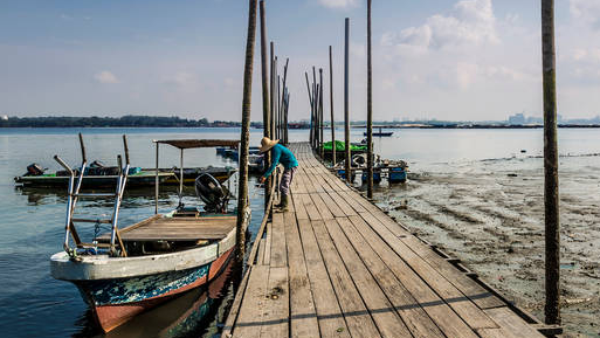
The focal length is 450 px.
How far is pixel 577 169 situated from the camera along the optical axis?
3462cm

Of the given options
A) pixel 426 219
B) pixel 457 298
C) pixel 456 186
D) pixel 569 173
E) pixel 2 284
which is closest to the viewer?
pixel 457 298

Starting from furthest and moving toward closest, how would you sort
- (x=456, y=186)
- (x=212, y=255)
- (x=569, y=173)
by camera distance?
(x=569, y=173)
(x=456, y=186)
(x=212, y=255)

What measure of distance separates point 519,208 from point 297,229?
1177cm

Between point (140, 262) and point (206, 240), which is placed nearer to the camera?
point (140, 262)

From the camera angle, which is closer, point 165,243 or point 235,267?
point 235,267

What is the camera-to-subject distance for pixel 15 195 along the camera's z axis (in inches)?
988

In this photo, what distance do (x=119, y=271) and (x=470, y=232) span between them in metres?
10.4

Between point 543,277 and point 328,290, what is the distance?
5736mm

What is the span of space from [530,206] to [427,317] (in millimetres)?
15263

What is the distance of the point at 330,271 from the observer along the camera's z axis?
6.44 meters

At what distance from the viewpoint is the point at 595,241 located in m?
12.1

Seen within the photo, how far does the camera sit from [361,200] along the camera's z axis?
13.2 m

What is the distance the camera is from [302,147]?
4135 centimetres

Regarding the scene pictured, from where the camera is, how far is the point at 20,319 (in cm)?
879

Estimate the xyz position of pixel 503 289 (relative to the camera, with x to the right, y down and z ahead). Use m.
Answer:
(3.82, 2.26, 8.57)

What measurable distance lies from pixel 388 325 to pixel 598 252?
903 centimetres

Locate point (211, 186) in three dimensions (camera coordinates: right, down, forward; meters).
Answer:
(-2.49, 0.49, 12.67)

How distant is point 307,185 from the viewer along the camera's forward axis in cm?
1684

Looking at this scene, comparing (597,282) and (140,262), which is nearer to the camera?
(140,262)

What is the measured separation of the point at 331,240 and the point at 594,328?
4269mm

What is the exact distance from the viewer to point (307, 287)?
19.1 ft

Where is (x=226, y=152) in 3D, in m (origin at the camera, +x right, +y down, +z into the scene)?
(-7.03, -1.56, 43.03)
